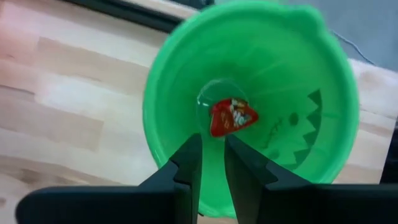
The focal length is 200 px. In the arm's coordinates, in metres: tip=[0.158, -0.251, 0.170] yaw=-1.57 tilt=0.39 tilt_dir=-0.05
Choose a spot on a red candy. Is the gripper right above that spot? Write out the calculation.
Red candy: at (232, 116)
Going straight down, the gripper lands at: (203, 128)
Gap right in the picture ≈ 0.035 m
Gap up in the picture ≈ 0.016 m
Picture right, in the arm's axes = (cos(yaw), sin(yaw)) = (cos(-1.57), sin(-1.57)) = (0.001, -1.000)
Picture up, in the arm's axes = (-sin(yaw), cos(yaw)) = (1.000, 0.001)
Move = gap right × picture right + gap up × picture up = 0.035 × (0.001, -1.000) + 0.016 × (1.000, 0.001) = (0.016, -0.035) m
Goal = tip + move = (0.158, -0.251) + (0.016, -0.035) = (0.174, -0.286) m
Distance to move = √(0.016² + (-0.035)²) = 0.038 m
Lined up (within 0.02 m)? 0.038 ≥ 0.02, so no
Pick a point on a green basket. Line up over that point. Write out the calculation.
Green basket: at (186, 74)
Going straight down, the gripper lands at: (203, 128)
Gap right in the picture ≈ -0.021 m
Gap up in the picture ≈ 0.060 m
Picture right, in the arm's axes = (cos(yaw), sin(yaw)) = (cos(-1.57), sin(-1.57)) = (0.001, -1.000)
Picture up, in the arm's axes = (-sin(yaw), cos(yaw)) = (1.000, 0.001)
Move = gap right × picture right + gap up × picture up = -0.021 × (0.001, -1.000) + 0.060 × (1.000, 0.001) = (0.060, 0.021) m
Goal = tip + move = (0.158, -0.251) + (0.060, 0.021) = (0.218, -0.230) m
Distance to move = √(0.060² + 0.021²) = 0.064 m
Already lined up (within 0.02 m)? 0.064 ≥ 0.02, so no
